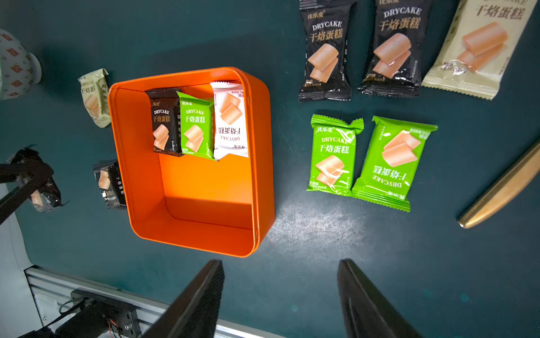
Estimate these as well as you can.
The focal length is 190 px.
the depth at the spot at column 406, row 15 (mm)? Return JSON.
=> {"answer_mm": 157}
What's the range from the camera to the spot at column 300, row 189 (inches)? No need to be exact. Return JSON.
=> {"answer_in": 9}
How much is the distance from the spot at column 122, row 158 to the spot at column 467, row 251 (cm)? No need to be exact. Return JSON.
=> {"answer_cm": 40}
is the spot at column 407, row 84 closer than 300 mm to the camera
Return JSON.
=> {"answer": true}
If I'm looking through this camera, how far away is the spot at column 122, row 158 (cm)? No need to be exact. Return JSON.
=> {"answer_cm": 24}
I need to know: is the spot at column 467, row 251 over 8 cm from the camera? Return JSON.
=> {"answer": true}
